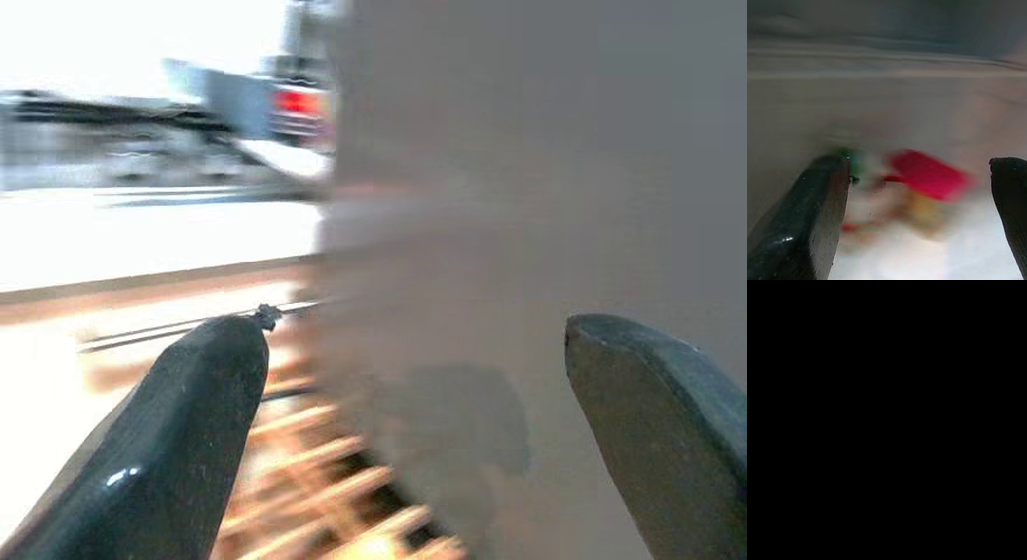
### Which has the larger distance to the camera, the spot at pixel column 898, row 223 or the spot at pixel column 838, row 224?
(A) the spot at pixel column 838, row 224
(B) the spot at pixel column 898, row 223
(B) the spot at pixel column 898, row 223

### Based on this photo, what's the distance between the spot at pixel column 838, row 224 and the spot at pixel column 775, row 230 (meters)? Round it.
0.03 m.

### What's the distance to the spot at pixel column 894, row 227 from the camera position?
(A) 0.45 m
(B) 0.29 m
(B) 0.29 m

